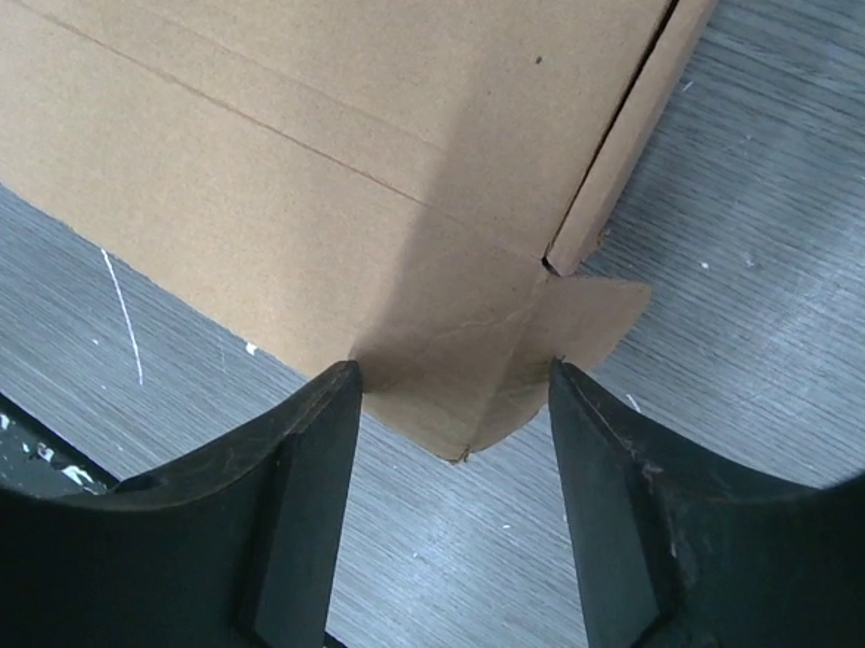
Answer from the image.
For alignment with the cardboard seen at x=358, y=146, what lateral step should the arm take? Answer: left by 0.020 metres
